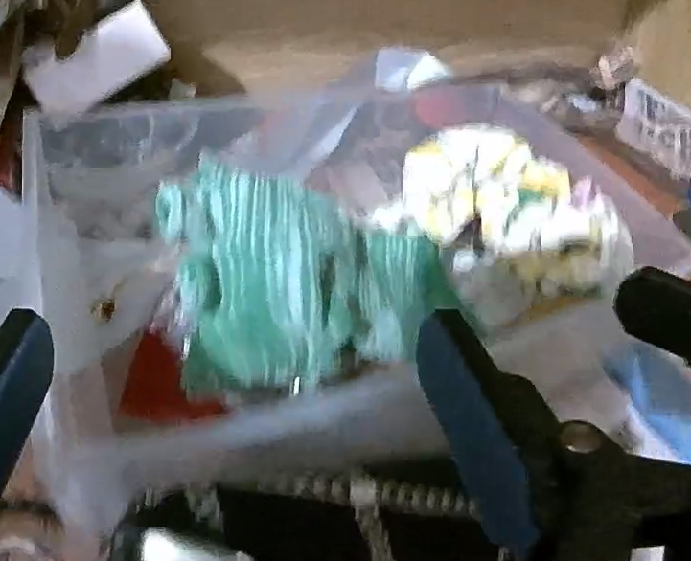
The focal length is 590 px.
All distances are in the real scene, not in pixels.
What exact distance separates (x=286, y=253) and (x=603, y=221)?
11.4cm

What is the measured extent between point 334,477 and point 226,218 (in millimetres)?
87

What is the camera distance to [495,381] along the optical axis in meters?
0.10

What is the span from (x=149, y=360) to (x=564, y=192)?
0.17 meters

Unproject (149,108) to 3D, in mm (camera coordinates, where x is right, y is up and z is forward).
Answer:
(-85, 74, 237)

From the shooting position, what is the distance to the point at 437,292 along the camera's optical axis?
8.33 inches

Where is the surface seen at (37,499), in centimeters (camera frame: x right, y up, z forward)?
(-10.7, -8.7, 18.7)

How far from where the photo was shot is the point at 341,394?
0.507 feet

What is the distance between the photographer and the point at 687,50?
426 mm

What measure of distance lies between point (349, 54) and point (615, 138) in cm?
23.4

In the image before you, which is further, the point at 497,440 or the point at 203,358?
the point at 203,358

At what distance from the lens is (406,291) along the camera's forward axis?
206mm

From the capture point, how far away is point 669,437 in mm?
245

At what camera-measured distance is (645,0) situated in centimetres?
45.0

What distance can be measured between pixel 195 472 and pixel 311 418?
0.03 meters

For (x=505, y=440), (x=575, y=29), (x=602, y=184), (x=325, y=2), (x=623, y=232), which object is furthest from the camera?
(x=575, y=29)

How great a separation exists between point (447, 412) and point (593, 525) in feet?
0.14

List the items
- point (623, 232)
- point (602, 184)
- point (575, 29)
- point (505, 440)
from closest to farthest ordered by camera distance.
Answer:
point (505, 440) < point (623, 232) < point (602, 184) < point (575, 29)

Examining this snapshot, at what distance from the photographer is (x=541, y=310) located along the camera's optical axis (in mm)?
203

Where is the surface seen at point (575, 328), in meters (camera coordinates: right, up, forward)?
(0.081, -0.019, 0.196)

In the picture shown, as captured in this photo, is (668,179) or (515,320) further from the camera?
(668,179)

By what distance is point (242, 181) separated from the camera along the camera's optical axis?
0.19 meters

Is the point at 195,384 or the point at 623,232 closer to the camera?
the point at 195,384
